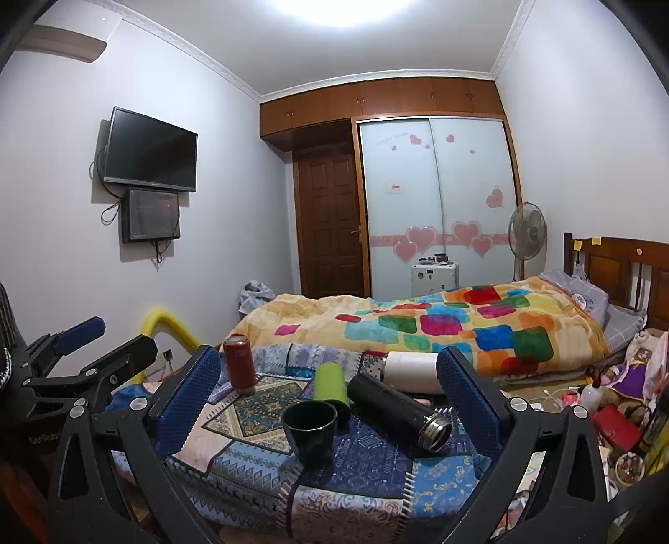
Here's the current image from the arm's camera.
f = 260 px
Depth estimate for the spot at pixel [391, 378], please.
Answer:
Roughly 46 cm from the viewpoint.
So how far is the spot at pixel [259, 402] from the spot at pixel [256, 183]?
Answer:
I get 232 cm.
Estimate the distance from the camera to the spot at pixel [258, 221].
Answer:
Somewhere near 243 cm.
